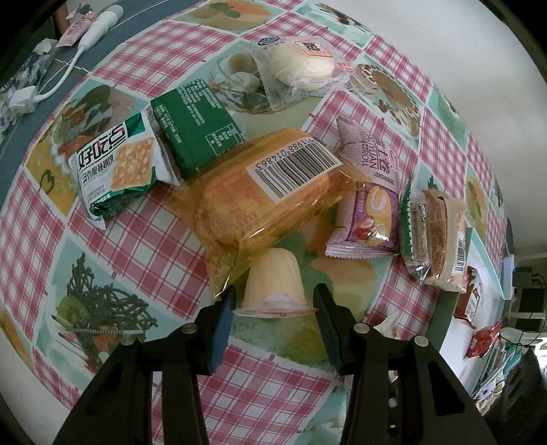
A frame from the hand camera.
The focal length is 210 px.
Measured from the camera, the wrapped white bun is 5 inches away.
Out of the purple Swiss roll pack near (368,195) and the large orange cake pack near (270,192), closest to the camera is the large orange cake pack.
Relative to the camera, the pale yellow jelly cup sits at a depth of 4 inches.
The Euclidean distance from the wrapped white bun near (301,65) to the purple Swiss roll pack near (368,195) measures 4 inches.
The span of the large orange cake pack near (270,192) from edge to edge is 2 inches.
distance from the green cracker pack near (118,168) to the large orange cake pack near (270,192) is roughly 4 inches
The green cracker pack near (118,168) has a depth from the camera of 4 inches.
